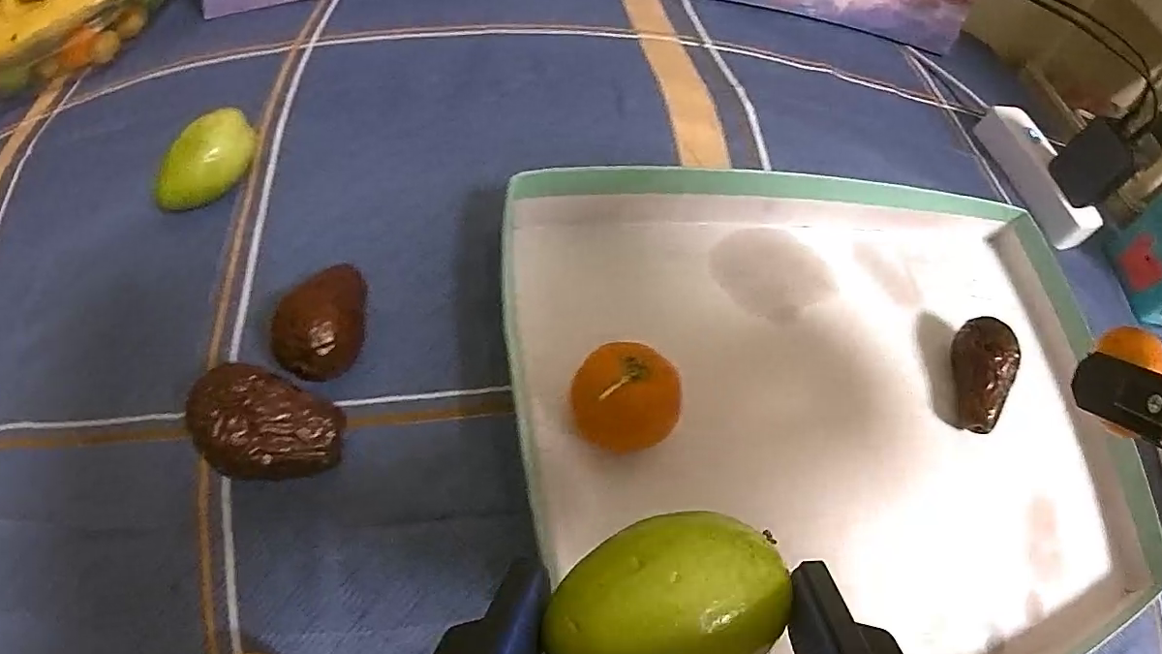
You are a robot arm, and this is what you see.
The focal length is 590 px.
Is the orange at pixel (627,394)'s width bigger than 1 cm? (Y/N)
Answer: Y.
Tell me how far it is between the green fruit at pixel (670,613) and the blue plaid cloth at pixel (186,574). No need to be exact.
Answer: Around 17 cm.
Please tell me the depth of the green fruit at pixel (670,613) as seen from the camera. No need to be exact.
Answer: That's 10 cm.
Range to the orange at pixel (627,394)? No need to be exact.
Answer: Its depth is about 18 cm.
